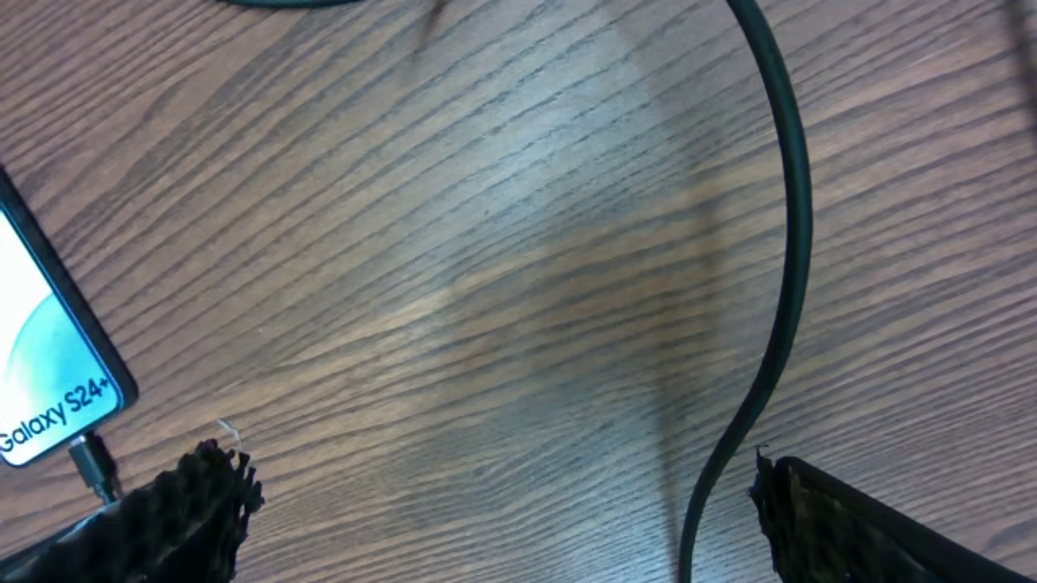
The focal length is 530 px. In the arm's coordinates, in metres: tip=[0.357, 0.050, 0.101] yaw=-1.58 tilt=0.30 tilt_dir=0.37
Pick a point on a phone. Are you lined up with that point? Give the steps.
Phone: at (67, 381)
Going straight down, the gripper lands at: (547, 337)
Gap right in the picture: about -0.208 m
Gap up in the picture: about -0.027 m
Picture right, in the arm's axes = (cos(yaw), sin(yaw)) = (cos(-1.58), sin(-1.58)) = (-0.009, -1.000)
Picture up, in the arm's axes = (-sin(yaw), cos(yaw)) = (1.000, -0.009)
Move = gap right * picture right + gap up * picture up = -0.208 * (-0.009, -1.000) + (-0.027) * (1.000, -0.009) = (-0.025, 0.208) m
Target = tip + move = (0.357, 0.050) + (-0.025, 0.208) = (0.332, 0.258) m
Length of the move = sqrt((-0.025)^2 + 0.208^2) = 0.209 m
Lined up (within 0.02 m)? 0.209 >= 0.02, so no
